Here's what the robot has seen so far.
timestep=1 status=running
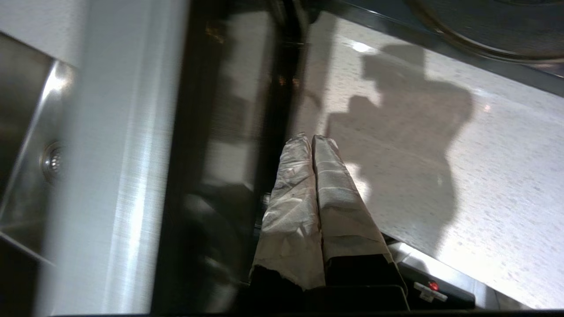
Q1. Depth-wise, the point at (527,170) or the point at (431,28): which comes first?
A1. The point at (431,28)

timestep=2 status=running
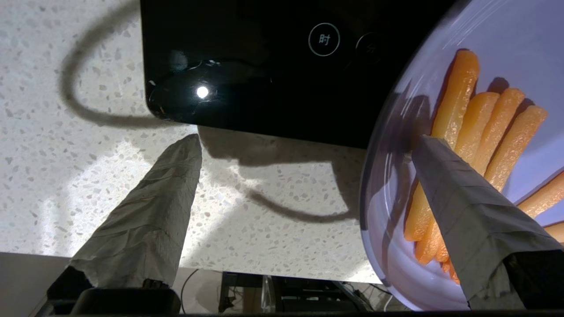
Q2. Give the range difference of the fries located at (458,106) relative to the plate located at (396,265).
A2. Around -29 millimetres

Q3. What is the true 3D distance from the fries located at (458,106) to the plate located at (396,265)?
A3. Around 90 millimetres

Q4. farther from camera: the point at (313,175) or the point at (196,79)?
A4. The point at (313,175)

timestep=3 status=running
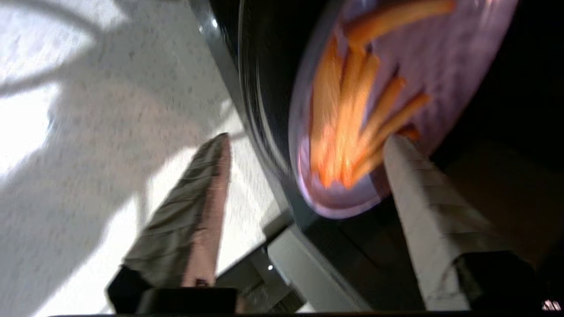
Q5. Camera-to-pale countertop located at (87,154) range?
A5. Around 184 millimetres

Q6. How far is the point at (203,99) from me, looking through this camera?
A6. Around 209 millimetres

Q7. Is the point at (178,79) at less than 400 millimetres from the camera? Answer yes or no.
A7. Yes

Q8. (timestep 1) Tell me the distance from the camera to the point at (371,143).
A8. Around 353 millimetres

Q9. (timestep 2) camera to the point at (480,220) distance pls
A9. Around 82 millimetres

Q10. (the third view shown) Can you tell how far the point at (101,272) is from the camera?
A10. Around 244 millimetres

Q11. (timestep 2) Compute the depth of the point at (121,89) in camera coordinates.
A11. Around 133 millimetres

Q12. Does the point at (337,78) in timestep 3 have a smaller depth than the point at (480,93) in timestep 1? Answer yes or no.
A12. Yes

